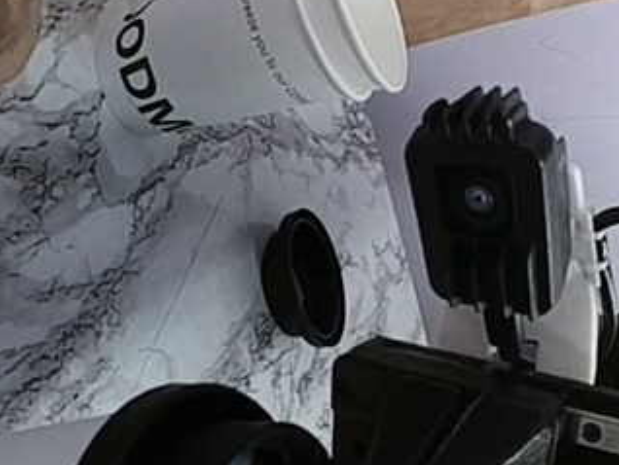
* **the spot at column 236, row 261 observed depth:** 0.377 m
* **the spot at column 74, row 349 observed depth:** 0.246 m
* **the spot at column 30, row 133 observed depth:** 0.248 m
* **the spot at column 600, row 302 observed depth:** 0.176 m
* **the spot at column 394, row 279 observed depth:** 0.635 m
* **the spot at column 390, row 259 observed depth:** 0.639 m
